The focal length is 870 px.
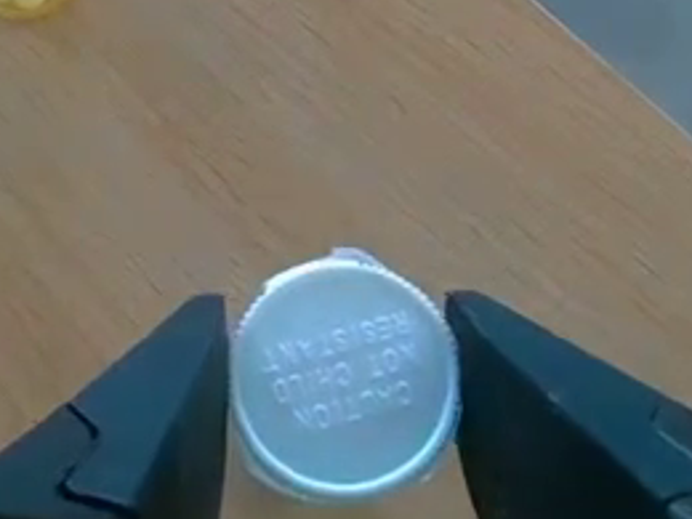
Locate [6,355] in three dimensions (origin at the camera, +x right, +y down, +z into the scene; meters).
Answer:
(-0.063, 0.018, 0.158)

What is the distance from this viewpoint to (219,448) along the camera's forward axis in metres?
0.092

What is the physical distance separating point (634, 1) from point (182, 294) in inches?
52.46

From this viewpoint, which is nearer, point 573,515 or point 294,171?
point 573,515

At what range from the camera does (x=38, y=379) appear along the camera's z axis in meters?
0.158

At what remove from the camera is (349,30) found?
0.182 meters

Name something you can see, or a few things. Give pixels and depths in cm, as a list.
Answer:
- white-capped bottle (344, 381): 9.8 cm

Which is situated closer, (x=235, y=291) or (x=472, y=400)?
(x=472, y=400)

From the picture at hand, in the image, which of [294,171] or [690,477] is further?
[294,171]

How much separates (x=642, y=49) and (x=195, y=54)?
1273 millimetres

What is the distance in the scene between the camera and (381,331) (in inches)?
3.93

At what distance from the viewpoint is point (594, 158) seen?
18.5 centimetres

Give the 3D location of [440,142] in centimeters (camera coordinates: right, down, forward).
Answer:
(1.9, -2.5, 18.1)

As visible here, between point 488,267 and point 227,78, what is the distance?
6.6cm

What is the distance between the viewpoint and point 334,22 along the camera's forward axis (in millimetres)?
182

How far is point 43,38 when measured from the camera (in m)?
0.172

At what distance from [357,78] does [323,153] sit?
0.72 inches

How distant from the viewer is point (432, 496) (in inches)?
6.54
